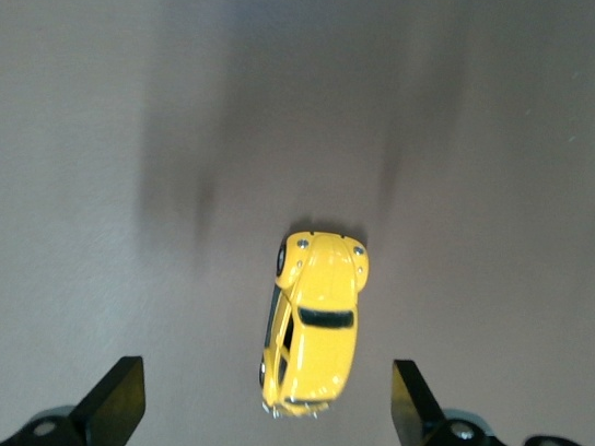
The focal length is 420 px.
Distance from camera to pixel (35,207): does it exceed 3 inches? Yep.
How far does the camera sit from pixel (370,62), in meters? 0.222 meters.
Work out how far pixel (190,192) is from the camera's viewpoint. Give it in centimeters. 22.0 centimeters.
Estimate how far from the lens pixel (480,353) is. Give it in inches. 11.2 inches.
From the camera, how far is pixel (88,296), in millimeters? 223 millimeters.
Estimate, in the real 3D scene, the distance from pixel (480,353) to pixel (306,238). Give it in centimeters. 15.6 centimeters.
